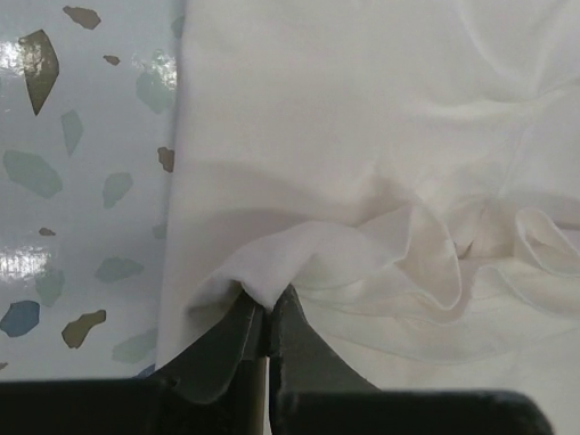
How far does the camera sit from pixel [385, 68]? Roughly is fine.

19 centimetres

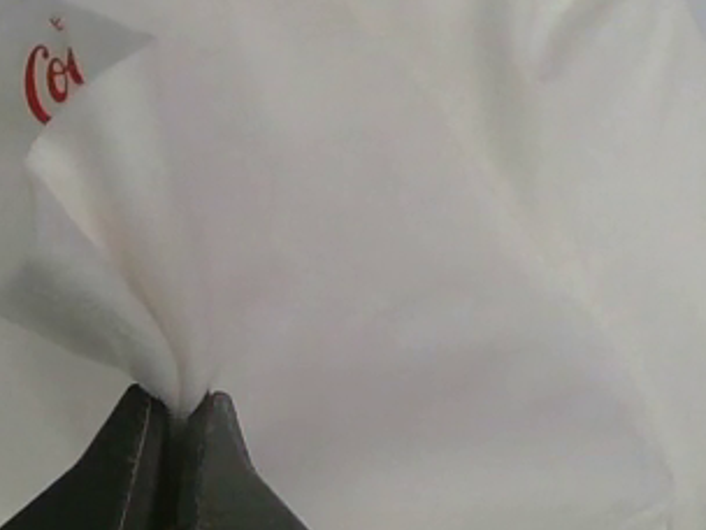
How far does the camera sit from pixel [314, 454]? Roughly is fine.

21 centimetres

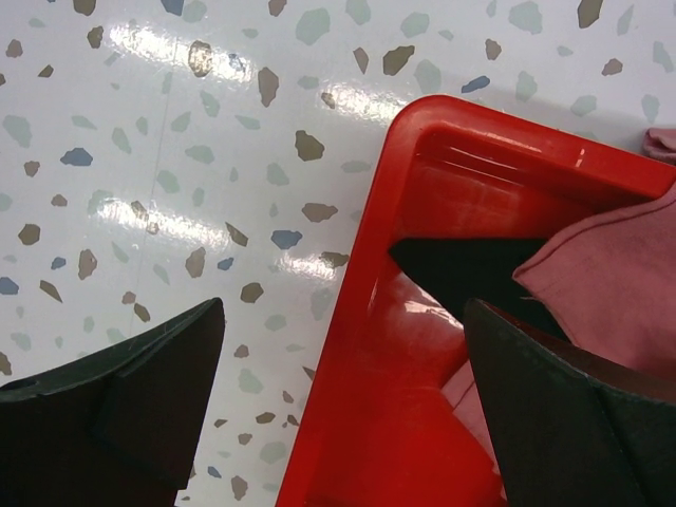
How far does the camera sit from pixel [431, 34]? Roughly is fine.

23 centimetres

